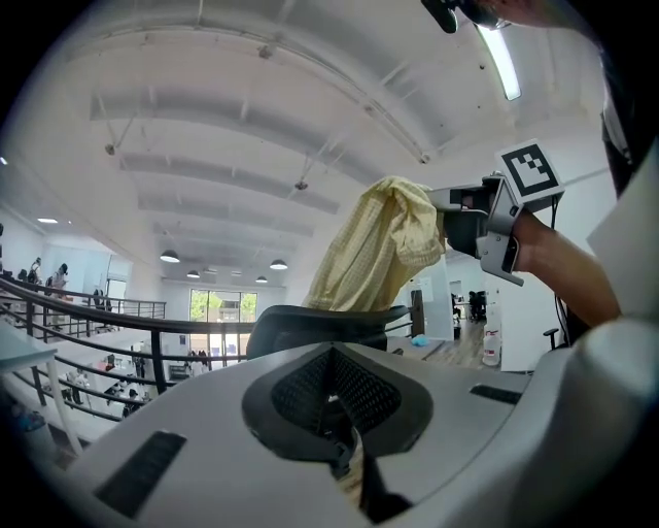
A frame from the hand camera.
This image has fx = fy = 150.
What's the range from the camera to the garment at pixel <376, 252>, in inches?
approx. 7.4 inches
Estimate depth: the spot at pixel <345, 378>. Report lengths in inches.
approx. 2.8 inches
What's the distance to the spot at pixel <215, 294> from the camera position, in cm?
approx. 507.7 centimetres
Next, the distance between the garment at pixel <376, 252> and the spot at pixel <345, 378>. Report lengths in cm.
approx. 14.8 centimetres
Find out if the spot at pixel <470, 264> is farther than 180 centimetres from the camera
yes
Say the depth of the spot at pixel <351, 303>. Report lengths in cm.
approx. 17.5 centimetres
